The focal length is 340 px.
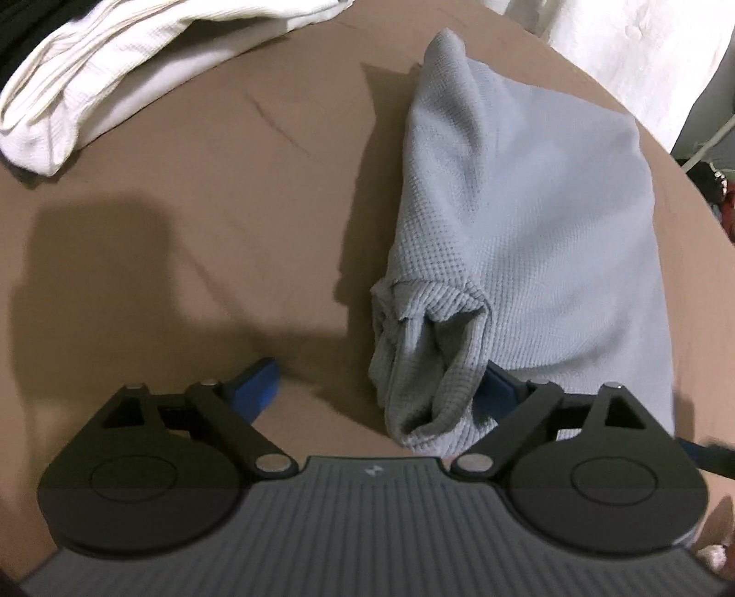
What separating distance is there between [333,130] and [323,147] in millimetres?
20

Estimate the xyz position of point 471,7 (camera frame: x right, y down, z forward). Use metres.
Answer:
(0.201, -0.569, 0.487)

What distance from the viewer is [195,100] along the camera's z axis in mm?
201

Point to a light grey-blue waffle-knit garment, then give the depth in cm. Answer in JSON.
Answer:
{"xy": [518, 220], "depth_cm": 20.3}

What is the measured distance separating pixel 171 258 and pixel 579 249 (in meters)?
0.251

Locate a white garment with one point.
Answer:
(105,78)

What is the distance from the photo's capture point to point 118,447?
5.5cm

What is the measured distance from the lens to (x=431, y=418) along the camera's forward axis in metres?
0.135

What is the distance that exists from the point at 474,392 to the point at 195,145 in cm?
21.2

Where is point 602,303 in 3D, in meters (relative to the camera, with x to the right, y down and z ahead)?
(0.163, 0.009, 0.202)

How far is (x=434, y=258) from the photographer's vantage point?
14.2cm

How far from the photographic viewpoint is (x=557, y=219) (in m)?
0.207

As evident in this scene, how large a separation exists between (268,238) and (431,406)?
116mm

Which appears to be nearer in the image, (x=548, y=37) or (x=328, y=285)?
(x=328, y=285)

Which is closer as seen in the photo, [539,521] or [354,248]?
[539,521]

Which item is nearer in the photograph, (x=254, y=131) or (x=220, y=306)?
(x=220, y=306)

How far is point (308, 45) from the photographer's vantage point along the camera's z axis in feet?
0.868

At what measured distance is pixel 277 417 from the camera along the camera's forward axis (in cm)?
14.0

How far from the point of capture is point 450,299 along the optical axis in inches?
5.33
